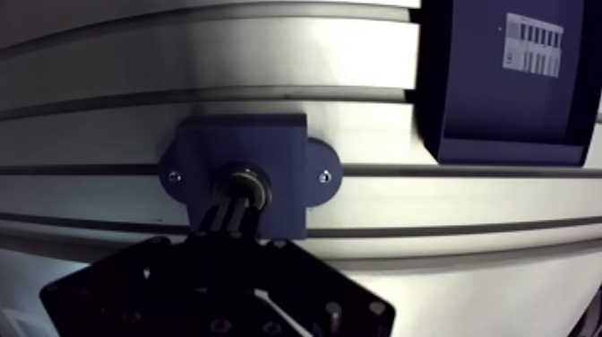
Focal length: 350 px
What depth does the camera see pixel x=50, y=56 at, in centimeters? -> 18.4 centimetres.
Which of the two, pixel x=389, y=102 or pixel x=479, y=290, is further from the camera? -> Pixel x=479, y=290.
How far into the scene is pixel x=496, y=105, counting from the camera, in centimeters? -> 19.1 centimetres.
